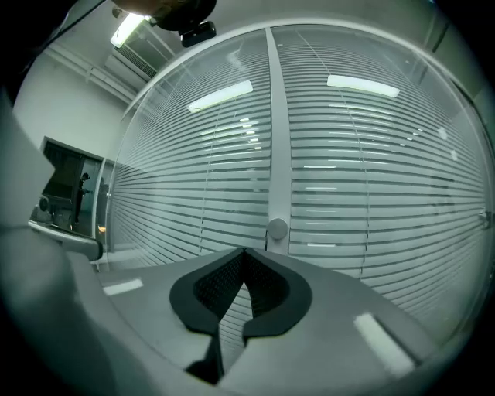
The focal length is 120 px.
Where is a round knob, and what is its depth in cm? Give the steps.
Location: (278, 228)
Opposite edges: (270, 221), (284, 236)
Span in the image = sqrt((284 - 270)^2 + (236 - 221)^2) = 21 px
Actual span: about 3.1 cm
Distance from the camera = focal length * actual span / span in the image = 120 * 3.1 / 21 = 17.7 cm
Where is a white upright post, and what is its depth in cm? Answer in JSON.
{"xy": [276, 139], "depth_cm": 19.4}
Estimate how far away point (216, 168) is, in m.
0.266
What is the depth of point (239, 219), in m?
0.229
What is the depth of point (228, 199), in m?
0.244
